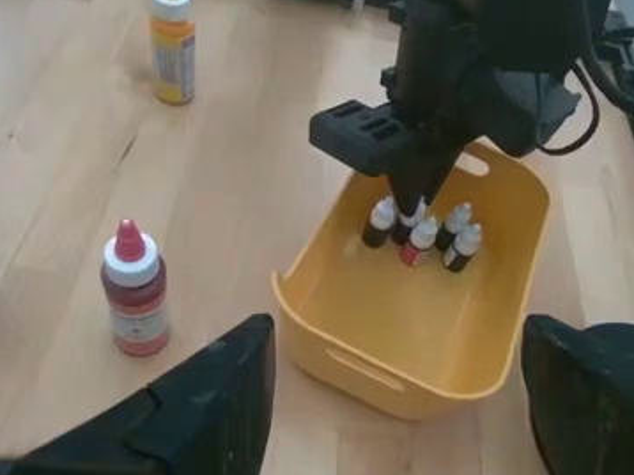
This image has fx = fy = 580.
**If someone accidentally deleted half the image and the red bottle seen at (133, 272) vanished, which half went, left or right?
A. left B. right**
A

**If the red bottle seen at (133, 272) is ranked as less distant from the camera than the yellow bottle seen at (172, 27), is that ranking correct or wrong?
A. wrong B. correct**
B

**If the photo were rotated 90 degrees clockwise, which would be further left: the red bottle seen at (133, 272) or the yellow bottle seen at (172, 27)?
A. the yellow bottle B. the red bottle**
B

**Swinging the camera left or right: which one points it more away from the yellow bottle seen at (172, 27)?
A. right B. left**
A

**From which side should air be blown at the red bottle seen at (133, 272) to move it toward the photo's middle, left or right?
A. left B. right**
A

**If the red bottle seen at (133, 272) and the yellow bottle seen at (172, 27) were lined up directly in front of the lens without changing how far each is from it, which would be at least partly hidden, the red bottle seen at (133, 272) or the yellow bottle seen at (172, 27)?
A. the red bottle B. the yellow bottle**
B

